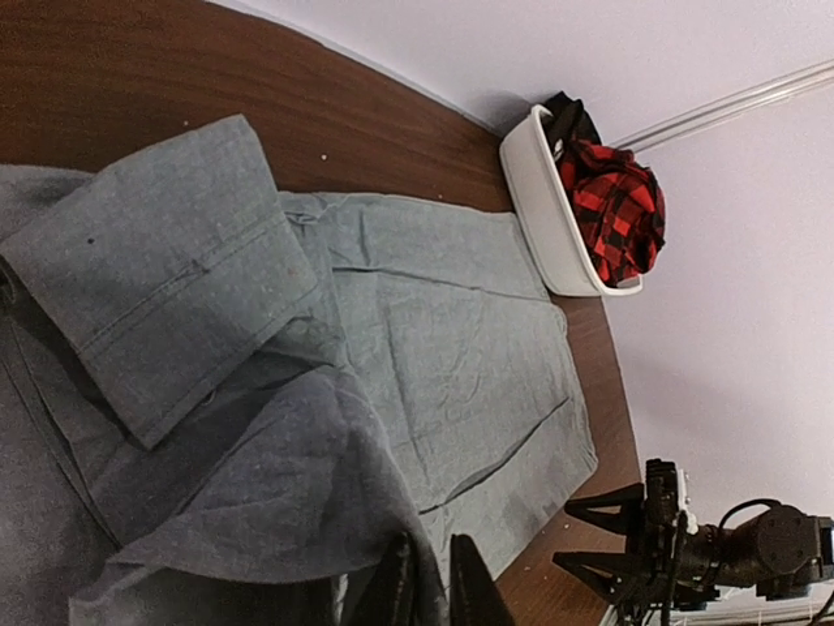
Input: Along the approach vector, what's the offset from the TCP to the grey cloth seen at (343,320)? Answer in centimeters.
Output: Roughly 19.1 cm ahead of the tips.
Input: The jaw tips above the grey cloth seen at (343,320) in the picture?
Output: No.
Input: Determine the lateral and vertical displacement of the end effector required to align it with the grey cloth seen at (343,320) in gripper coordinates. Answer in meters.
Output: You'd move 0.057 m to the left and 0.024 m down.
